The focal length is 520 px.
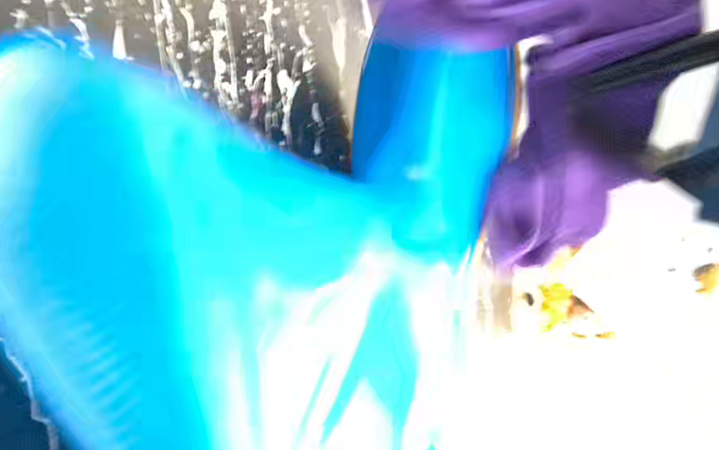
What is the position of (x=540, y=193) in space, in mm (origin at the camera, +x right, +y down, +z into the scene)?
(76, -11, 256)

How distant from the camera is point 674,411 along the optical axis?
0.645 m

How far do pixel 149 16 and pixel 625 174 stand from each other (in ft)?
0.659

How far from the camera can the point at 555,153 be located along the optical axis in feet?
0.838

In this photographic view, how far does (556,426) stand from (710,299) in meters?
0.208

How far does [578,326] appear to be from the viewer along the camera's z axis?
678mm

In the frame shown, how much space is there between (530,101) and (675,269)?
46.5cm

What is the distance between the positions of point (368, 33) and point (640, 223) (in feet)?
1.435

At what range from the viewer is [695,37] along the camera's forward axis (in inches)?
9.26

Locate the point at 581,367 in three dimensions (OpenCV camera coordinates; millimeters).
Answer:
(256, 163, 680)

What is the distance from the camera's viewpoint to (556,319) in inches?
27.06

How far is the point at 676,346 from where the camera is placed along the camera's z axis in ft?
2.107

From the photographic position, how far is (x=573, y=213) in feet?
0.843

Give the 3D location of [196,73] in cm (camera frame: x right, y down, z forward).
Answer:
(-6.5, -5.6, 20.5)

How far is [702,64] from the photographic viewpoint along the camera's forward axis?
0.227m

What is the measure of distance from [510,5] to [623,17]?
4.2 centimetres

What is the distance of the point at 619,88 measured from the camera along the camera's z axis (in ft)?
0.808
